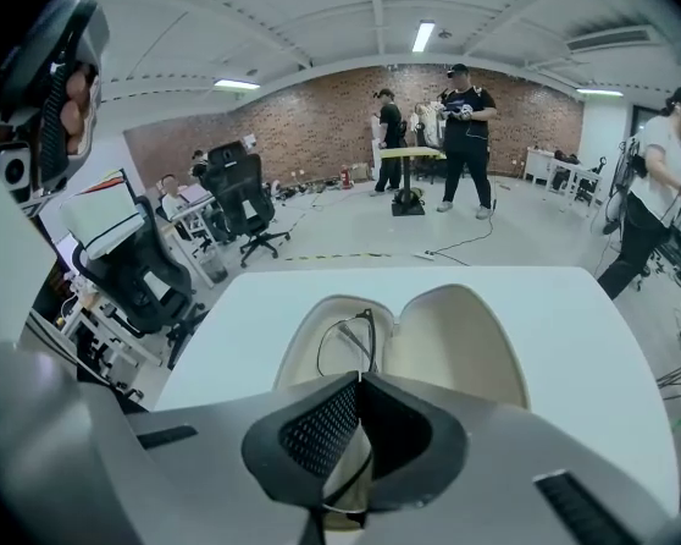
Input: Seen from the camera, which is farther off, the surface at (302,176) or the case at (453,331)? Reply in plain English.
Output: I'd go with the surface at (302,176).
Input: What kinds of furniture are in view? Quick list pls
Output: Office chairs, desks, tables
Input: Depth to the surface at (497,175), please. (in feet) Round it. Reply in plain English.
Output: It's about 11 ft away.
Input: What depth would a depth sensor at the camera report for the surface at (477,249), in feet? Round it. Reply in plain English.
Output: I'd say 5 ft.
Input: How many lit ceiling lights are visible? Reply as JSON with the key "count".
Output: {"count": 3}
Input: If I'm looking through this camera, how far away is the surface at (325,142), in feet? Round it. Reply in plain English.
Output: It's about 13 ft away.
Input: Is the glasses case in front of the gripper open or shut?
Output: Open
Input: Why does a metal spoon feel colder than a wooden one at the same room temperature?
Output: Metal conducts heat away from your skin faster than wood does.
